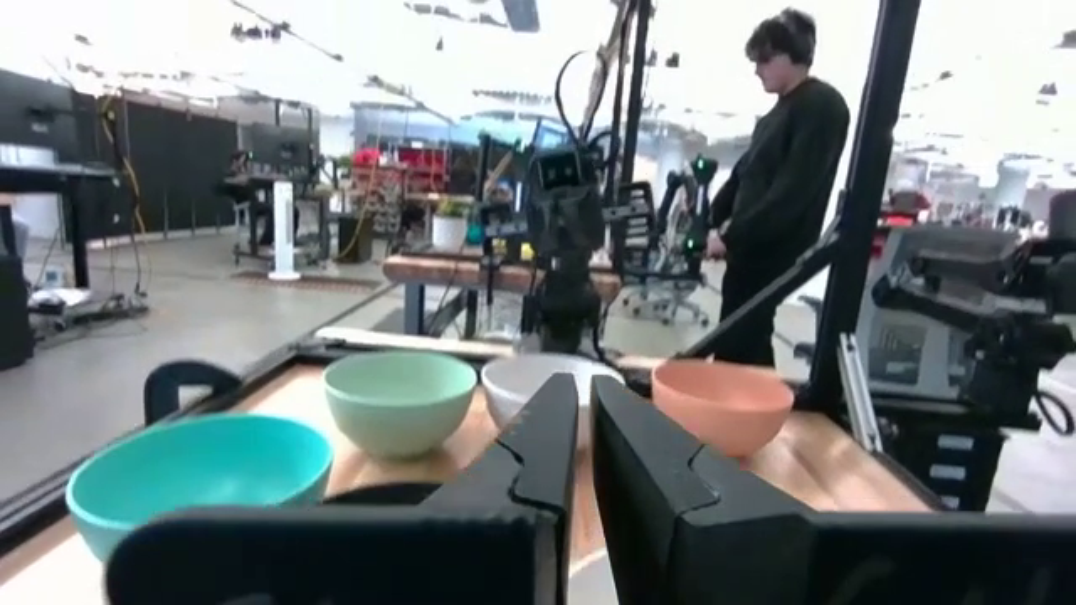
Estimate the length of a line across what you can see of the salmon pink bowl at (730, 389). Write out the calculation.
Physical size: about 13.5 cm
Edge pixels: (652, 399), (787, 418)
Apparent size = sqrt((787 - 652)^2 + (418 - 399)^2) = 136 px
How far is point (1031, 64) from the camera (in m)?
3.94
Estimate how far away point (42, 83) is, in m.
3.32
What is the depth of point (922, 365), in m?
2.12
